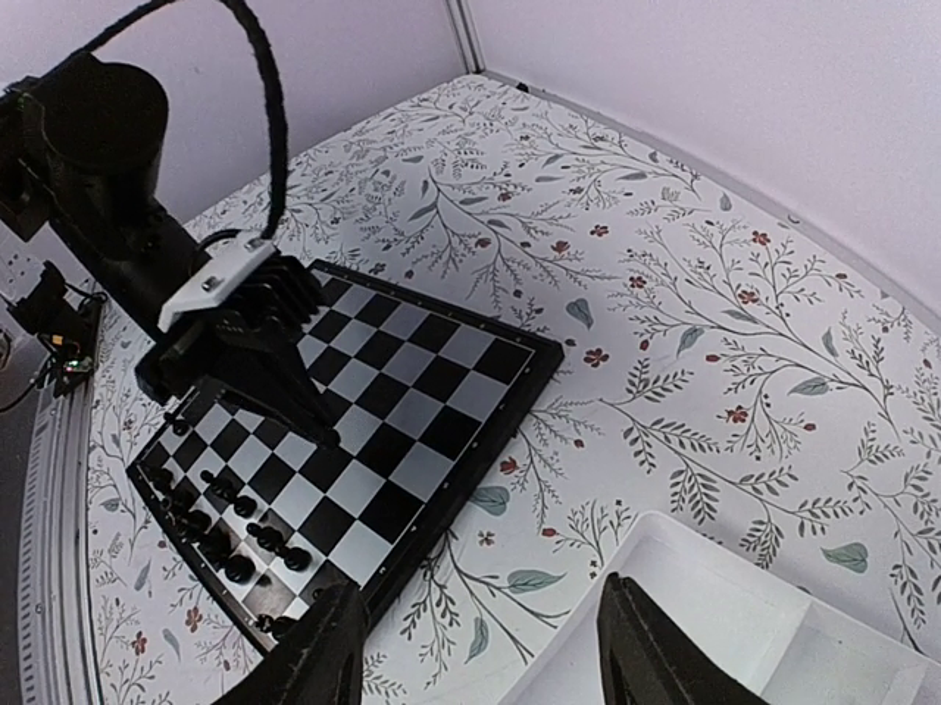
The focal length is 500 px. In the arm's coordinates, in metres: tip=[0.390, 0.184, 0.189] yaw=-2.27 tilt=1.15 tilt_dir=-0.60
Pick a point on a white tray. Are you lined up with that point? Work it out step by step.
White tray: at (785, 645)
Going straight down, the gripper lands at: (556, 662)
Offset right in the image: about 0.124 m
Offset up in the image: about -0.014 m (measured in the arm's xy plane; from this camera angle, the point appears above the landing spot)
Image right, in the arm's axes = (cos(yaw), sin(yaw)) = (cos(-2.27), sin(-2.27)) = (-0.644, -0.765)
Image up, in the arm's axes = (-sin(yaw), cos(yaw)) = (0.765, -0.644)
Move = offset right * image right + offset up * image up = 0.124 * (-0.644, -0.765) + (-0.014) * (0.765, -0.644) = (-0.091, -0.086) m
Target = tip + move = (0.390, 0.184) + (-0.091, -0.086) = (0.299, 0.098) m
Length of the move = sqrt((-0.091)^2 + (-0.086)^2) = 0.125 m
Lined up (within 0.02 m)? 0.125 >= 0.02, so no
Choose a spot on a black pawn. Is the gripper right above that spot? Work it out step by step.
Black pawn: at (240, 569)
Going straight down, the gripper lands at: (556, 662)
Offset right in the image: about -0.197 m
Offset up in the image: about 0.054 m
Image right, in the arm's axes = (cos(yaw), sin(yaw)) = (cos(-2.27), sin(-2.27)) = (-0.644, -0.765)
Image up, in the arm's axes = (-sin(yaw), cos(yaw)) = (0.765, -0.644)
Move = offset right * image right + offset up * image up = -0.197 * (-0.644, -0.765) + 0.054 * (0.765, -0.644) = (0.168, 0.116) m
Target = tip + move = (0.390, 0.184) + (0.168, 0.116) = (0.558, 0.300) m
Length of the move = sqrt(0.168^2 + 0.116^2) = 0.204 m
Lined up (within 0.02 m)? 0.204 >= 0.02, so no
